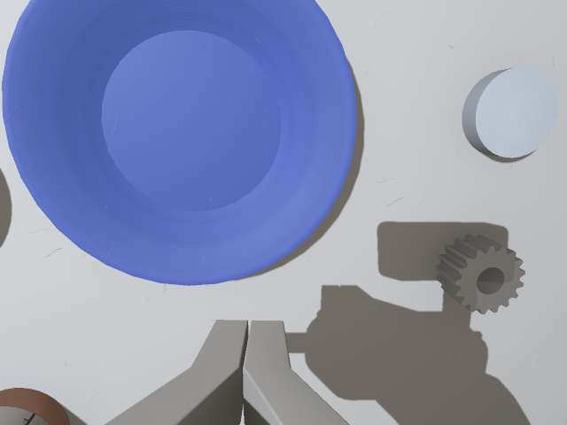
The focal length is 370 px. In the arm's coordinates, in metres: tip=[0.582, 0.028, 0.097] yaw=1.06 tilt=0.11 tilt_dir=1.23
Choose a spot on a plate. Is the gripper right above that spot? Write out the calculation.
Plate: at (181, 129)
Spot straight below the gripper: (247, 242)
Error right in the image ≈ -0.033 m
Error up in the image ≈ 0.057 m
Image right, in the arm's axes = (cos(yaw), sin(yaw)) = (cos(1.06), sin(1.06)) = (0.489, 0.872)
Image up, in the arm's axes = (-sin(yaw), cos(yaw)) = (-0.872, 0.489)
Move = error right * image right + error up * image up = -0.033 * (0.489, 0.872) + 0.057 * (-0.872, 0.489) = (-0.066, -0.001) m
Target = tip + move = (0.582, 0.028) + (-0.066, -0.001) = (0.516, 0.027) m
Length of the move = sqrt((-0.066)^2 + (-0.001)^2) = 0.066 m
Lined up (within 0.02 m)? 0.066 >= 0.02, so no
